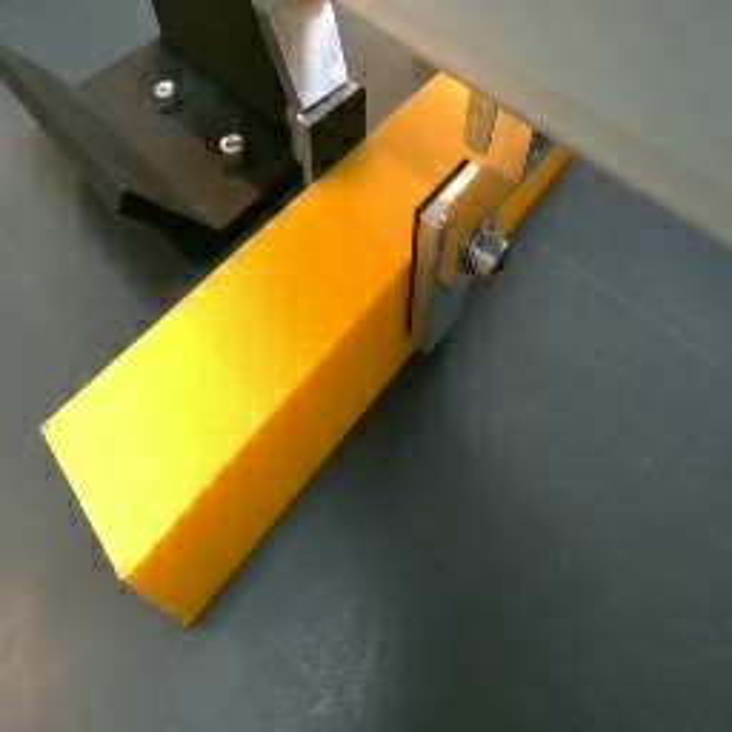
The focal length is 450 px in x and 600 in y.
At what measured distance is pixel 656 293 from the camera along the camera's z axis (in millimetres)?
159

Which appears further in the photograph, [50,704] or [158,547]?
[50,704]

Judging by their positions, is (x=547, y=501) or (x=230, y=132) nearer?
(x=547, y=501)

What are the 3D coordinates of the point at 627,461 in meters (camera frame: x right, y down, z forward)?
(0.080, 0.022, 0.132)

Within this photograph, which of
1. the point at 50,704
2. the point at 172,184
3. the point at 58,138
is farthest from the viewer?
the point at 172,184

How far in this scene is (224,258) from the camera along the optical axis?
0.17 meters

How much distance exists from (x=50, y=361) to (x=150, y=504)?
0.310 feet

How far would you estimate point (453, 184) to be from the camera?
11.0cm

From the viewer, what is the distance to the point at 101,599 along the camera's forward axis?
121 millimetres

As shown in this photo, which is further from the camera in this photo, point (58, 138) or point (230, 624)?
point (58, 138)

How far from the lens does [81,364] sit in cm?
15.5

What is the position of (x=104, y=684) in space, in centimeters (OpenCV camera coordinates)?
(-6.4, 6.1, 11.2)

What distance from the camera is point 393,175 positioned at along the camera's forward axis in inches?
5.23

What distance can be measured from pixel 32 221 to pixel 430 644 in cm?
20.1

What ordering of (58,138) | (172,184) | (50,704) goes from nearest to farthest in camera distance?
(50,704) → (58,138) → (172,184)

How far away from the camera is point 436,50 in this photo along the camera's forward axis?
67mm

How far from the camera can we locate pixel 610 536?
4.83 inches

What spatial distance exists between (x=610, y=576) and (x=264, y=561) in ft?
0.31

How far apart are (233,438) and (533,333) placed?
0.11 meters

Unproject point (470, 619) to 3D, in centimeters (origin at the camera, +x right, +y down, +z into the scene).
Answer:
(2.9, 4.9, 11.5)

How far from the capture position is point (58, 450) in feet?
0.32

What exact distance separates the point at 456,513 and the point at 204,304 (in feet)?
0.27

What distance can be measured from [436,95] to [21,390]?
0.526 ft
